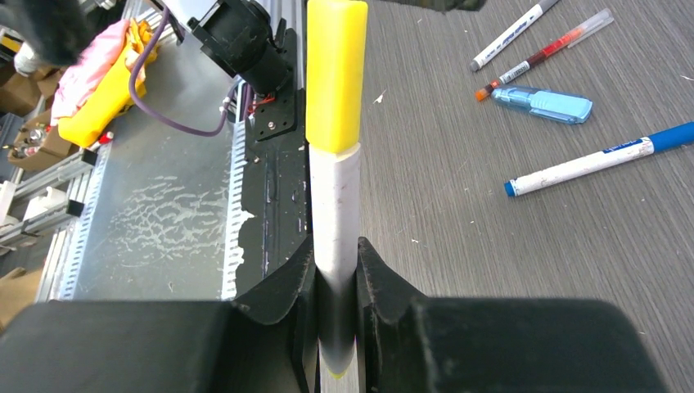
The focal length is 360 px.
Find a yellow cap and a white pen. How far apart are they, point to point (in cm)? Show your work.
Yellow cap: at (335, 40), depth ≈ 6.7 cm
White pen: at (499, 45), depth ≈ 38.1 cm
Offset across the image ≈ 22.0 cm
Depth offset = 38.1 − 6.7 = 31.4 cm
Straight-line distance = √(offset across the image² + depth offset²) = √(22.0² + 31.4²) = 38.3 cm
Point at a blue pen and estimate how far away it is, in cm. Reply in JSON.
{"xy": [675, 137], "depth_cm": 27.3}
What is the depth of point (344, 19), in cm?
6.5
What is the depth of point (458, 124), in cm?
37.9
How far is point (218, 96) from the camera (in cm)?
60.9
